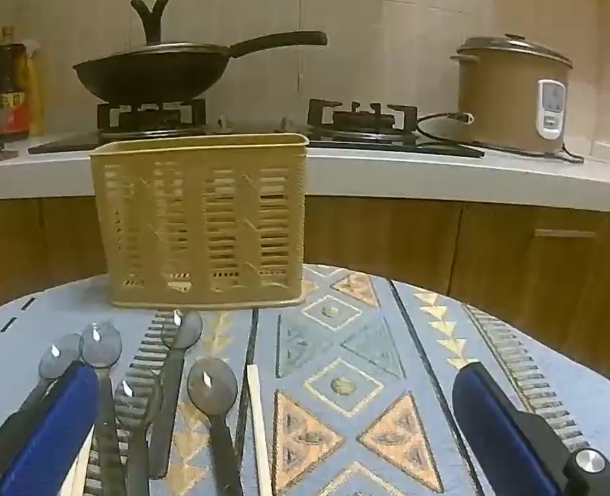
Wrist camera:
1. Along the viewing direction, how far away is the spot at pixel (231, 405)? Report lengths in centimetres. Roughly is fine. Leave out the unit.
26
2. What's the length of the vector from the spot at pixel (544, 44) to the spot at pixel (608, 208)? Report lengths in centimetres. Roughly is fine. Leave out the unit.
75
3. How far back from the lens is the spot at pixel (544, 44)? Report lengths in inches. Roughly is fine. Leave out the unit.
42
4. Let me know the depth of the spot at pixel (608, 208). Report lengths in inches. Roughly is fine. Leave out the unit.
23
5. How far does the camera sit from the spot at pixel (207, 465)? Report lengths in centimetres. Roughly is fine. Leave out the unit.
22
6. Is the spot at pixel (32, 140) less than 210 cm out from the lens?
yes
